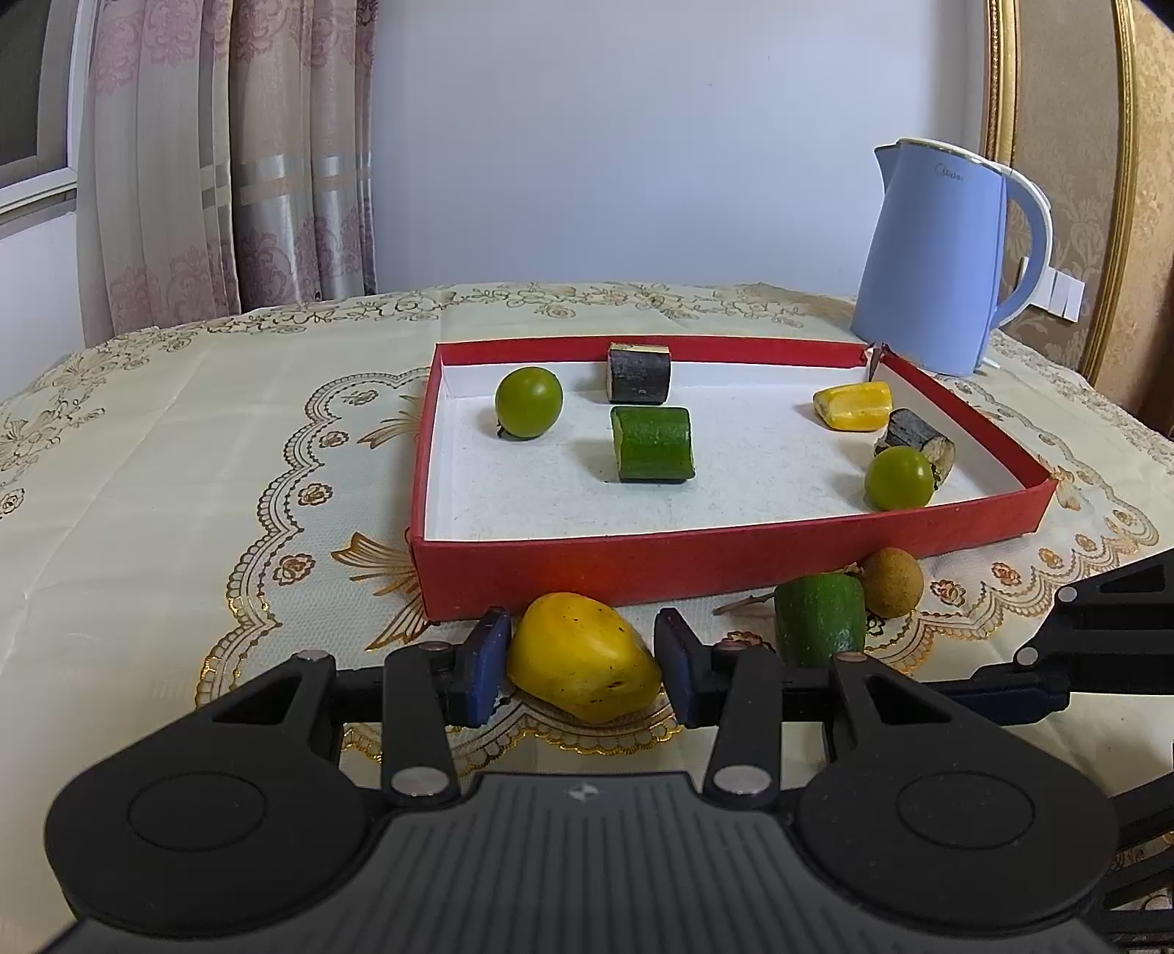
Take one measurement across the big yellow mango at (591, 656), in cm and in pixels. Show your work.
Physical span ~ 3.1 cm
Edges: (563, 713), (615, 610)
Span in the image = sqrt((615 - 563)**2 + (713 - 610)**2) = 115 px
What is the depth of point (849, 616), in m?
0.153
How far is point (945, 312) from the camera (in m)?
0.430
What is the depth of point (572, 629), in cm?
13.7
